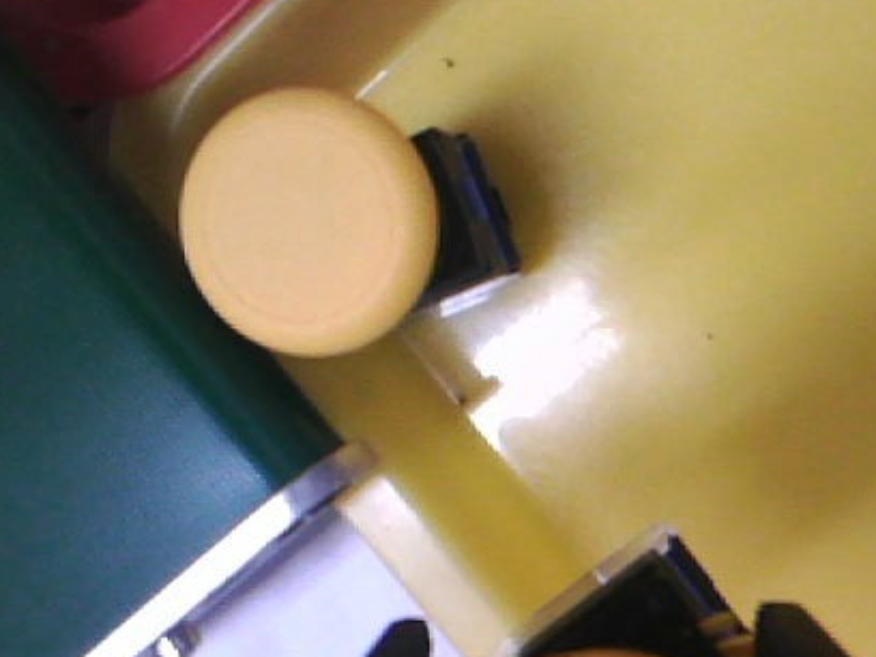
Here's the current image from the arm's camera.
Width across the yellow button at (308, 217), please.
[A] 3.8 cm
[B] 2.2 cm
A
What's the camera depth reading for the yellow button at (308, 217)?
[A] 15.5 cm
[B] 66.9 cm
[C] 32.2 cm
A
